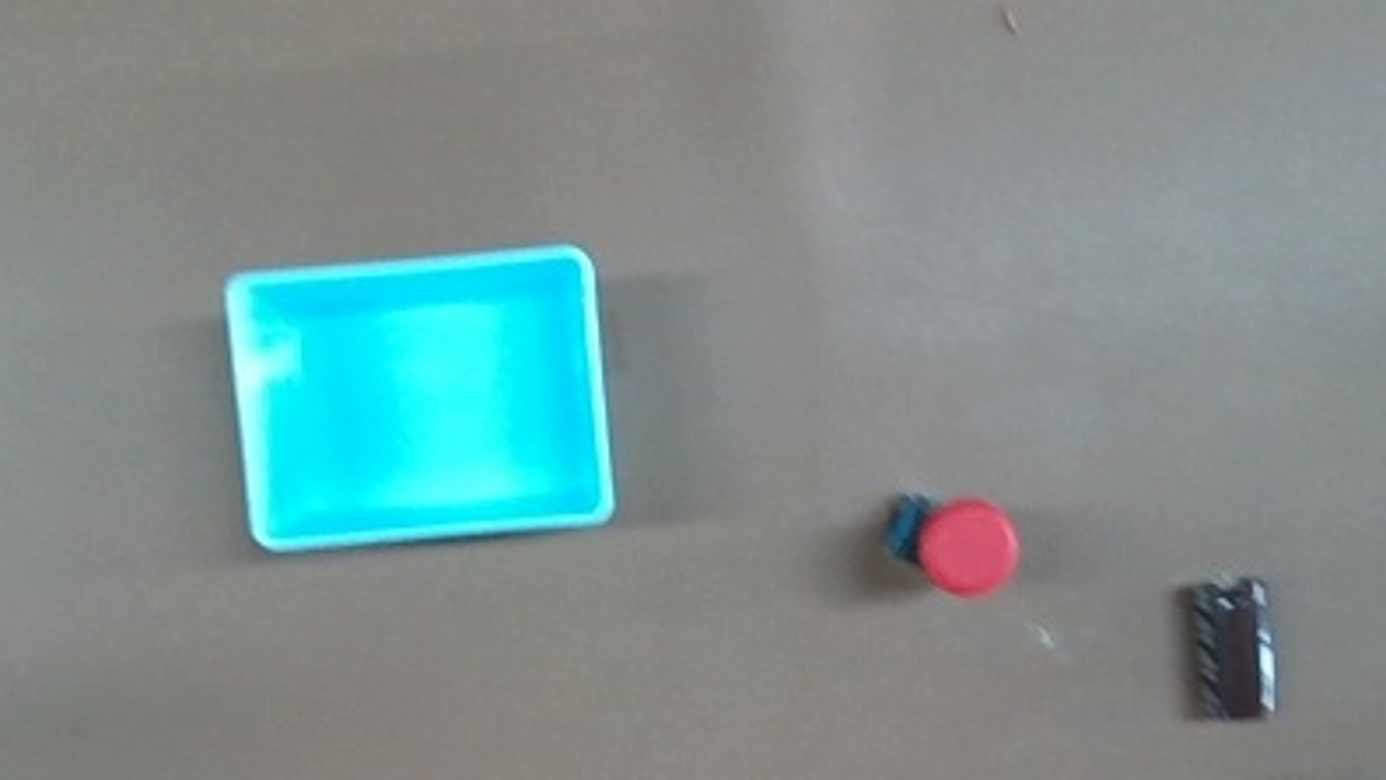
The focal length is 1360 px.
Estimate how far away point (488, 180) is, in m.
0.60
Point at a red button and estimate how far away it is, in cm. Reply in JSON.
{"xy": [967, 547], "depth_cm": 53.8}
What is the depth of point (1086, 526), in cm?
61.3
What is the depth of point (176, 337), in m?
0.60
